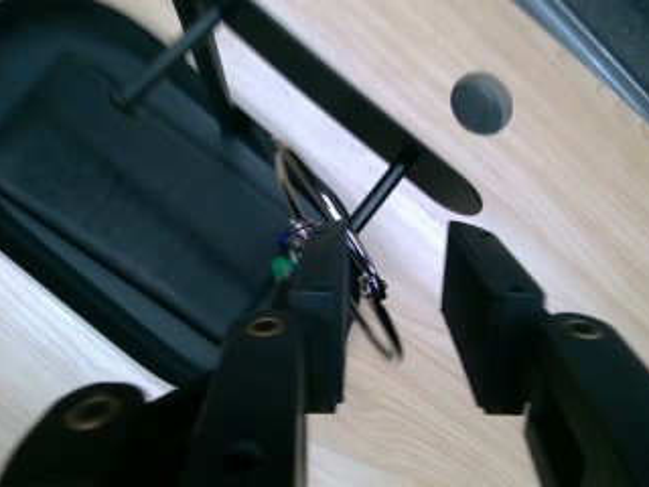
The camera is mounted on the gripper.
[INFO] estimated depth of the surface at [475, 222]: 32 cm
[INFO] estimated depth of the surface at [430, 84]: 33 cm
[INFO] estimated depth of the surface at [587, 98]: 34 cm
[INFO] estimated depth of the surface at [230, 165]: 31 cm
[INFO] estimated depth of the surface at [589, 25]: 109 cm
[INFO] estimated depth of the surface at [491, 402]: 8 cm
